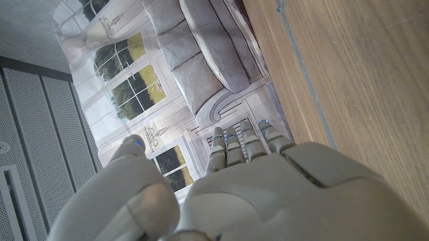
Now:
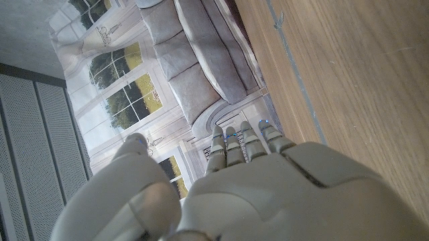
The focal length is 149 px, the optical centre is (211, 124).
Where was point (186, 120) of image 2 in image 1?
[189, 110]
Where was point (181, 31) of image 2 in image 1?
[184, 20]
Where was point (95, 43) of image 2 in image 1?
[98, 35]
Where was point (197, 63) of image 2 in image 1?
[200, 52]
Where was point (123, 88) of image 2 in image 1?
[127, 79]
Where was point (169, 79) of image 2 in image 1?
[172, 70]
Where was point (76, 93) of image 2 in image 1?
[82, 85]
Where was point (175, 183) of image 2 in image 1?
[180, 171]
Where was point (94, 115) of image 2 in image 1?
[100, 106]
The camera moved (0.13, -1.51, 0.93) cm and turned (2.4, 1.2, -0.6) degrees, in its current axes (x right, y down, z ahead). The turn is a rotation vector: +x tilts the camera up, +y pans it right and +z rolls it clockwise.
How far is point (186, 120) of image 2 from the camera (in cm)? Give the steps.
In image 1: (189, 110)
Lens distortion: small
Without the rotation = (189, 110) rotated by (-2.4, -1.2, 0.6) degrees = (186, 116)
Parallax in y = 116 - 120 = -4 px, too small to triangulate
Estimated depth ≈ 64.1 cm
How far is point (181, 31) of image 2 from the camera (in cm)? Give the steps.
In image 1: (184, 20)
Lens distortion: small, but non-square pixels can throw off triangulation
Estimated depth ≈ 68.7 cm
